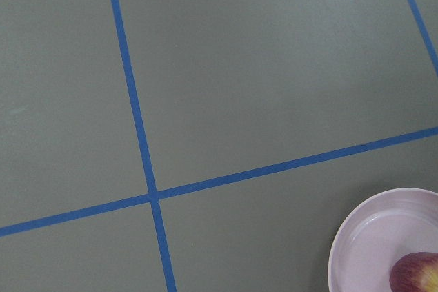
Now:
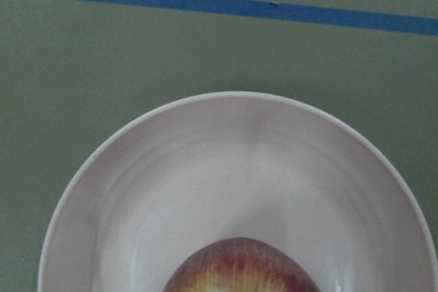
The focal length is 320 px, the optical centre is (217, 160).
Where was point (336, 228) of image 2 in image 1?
[437, 235]
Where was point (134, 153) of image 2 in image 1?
[343, 236]
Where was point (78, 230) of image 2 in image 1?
[333, 282]
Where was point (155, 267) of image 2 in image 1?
[369, 286]
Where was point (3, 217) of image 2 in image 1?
out of view
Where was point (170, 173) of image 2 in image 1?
[357, 239]
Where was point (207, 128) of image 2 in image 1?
[368, 212]
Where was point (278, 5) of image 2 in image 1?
[365, 145]
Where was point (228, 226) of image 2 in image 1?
[392, 253]
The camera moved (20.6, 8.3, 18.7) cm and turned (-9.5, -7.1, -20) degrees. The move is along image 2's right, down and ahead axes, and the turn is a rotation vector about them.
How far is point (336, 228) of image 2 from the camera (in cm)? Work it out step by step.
In image 1: (437, 235)
Lens distortion: small
Without the rotation = (437, 235) rotated by (9.5, 7.1, 20) degrees = (455, 266)
Disparity in x = 455 - 336 = 119 px
Pixels from centre = 455 - 217 = 238 px
Depth = (focal length * move right - pixels from centre * move ahead) / disparity = (320 * 20.6 - 238 * 18.7) / 119 = (6592 - 4450.6) / 119 = 2141.4 / 119 = 18.0 cm
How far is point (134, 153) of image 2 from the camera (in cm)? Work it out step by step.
In image 1: (343, 236)
Lens distortion: small
Without the rotation = (343, 236) rotated by (9.5, 7.1, 20) degrees = (359, 231)
Disparity in x = 359 - 134 = 225 px
Pixels from centre = 359 - 217 = 142 px
Depth = (focal length * move right - pixels from centre * move ahead) / disparity = (320 * 20.6 - 142 * 18.7) / 225 = (6592 - 2655.4) / 225 = 3936.6 / 225 = 17.5 cm
